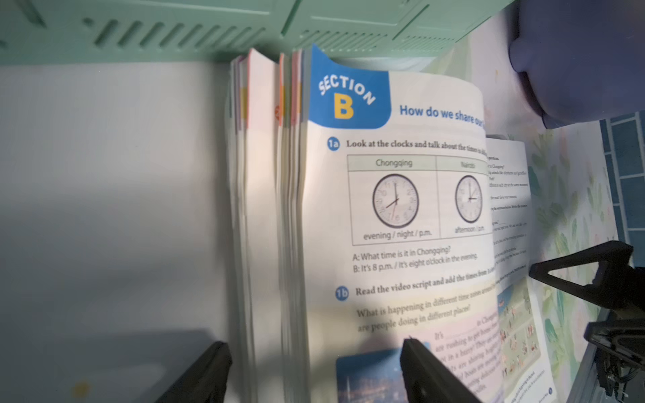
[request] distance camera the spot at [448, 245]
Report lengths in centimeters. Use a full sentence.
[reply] Relative to the camera, the spot at [448, 245] sits at a depth of 11.0 centimeters.
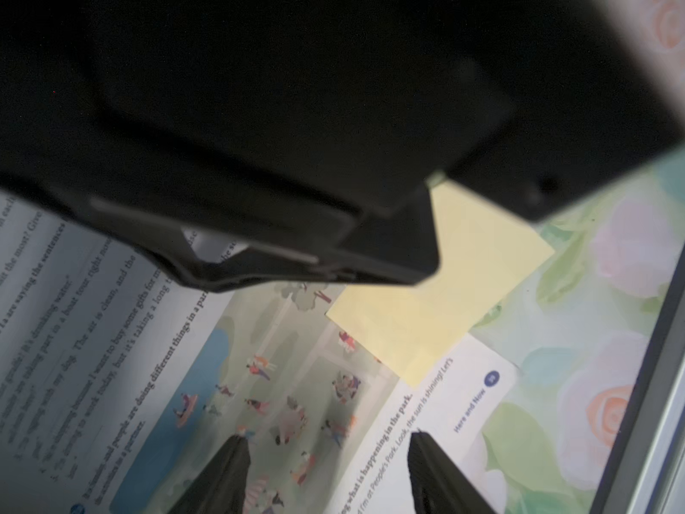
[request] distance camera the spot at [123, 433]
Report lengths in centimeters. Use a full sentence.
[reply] Relative to the camera, the spot at [123, 433] sits at a depth of 11.7 centimeters.
